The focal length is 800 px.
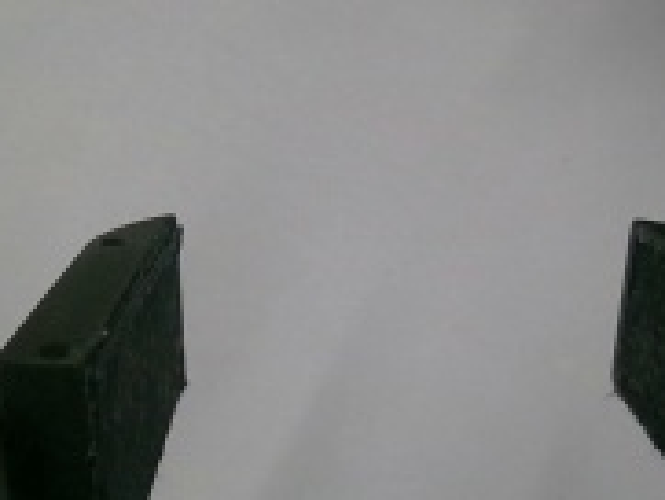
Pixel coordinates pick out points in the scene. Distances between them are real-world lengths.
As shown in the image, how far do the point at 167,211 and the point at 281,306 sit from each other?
0.041 metres

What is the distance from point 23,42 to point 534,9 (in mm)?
172

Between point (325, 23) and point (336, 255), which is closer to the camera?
point (336, 255)

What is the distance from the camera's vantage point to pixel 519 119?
25.9cm

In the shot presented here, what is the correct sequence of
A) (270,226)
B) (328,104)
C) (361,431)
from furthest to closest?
(328,104)
(270,226)
(361,431)

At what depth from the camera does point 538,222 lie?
24.0cm

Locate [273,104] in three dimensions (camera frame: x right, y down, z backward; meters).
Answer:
(-0.018, -0.044, -0.241)

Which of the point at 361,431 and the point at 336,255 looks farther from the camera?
the point at 336,255

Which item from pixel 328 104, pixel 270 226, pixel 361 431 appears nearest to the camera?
pixel 361 431

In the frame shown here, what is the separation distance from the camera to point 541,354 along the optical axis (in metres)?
0.218

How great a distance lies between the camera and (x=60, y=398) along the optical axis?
0.232ft

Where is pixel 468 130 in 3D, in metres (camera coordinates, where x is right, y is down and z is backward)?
(0.043, -0.037, -0.252)

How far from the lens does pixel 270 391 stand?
7.76 inches

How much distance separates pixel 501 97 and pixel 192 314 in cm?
12.6

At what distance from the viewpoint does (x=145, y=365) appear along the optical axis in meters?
0.088

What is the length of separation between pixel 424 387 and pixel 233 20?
5.15 inches

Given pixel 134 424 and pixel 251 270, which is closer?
pixel 134 424

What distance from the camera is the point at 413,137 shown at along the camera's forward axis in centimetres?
24.6

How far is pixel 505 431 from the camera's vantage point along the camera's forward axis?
20.5 cm

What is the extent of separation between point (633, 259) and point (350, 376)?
0.112 metres

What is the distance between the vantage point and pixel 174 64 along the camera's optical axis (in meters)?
0.240

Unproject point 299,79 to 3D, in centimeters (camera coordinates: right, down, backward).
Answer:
(-1.0, -5.3, -24.8)

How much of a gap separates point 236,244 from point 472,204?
0.072 metres
